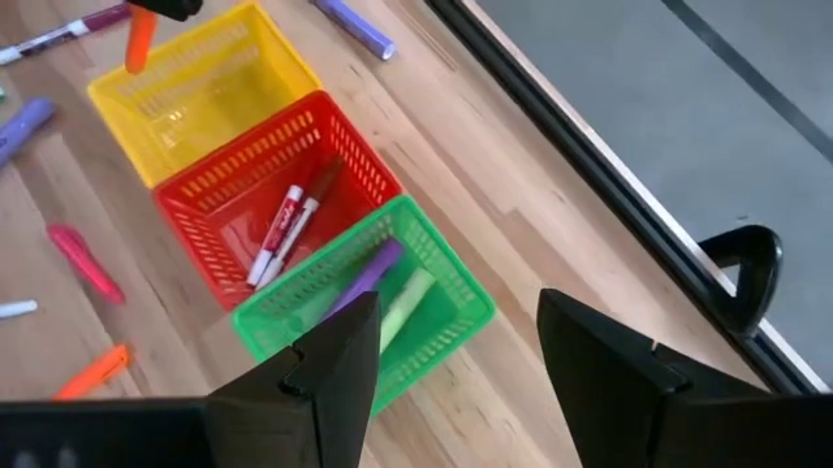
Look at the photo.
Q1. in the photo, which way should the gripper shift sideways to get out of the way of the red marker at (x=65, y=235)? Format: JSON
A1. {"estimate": "right"}

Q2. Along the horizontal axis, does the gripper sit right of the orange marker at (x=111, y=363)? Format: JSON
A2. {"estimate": true}

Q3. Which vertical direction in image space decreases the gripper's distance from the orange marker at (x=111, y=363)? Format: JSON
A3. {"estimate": "down"}

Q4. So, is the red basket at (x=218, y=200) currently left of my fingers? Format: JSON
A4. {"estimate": true}

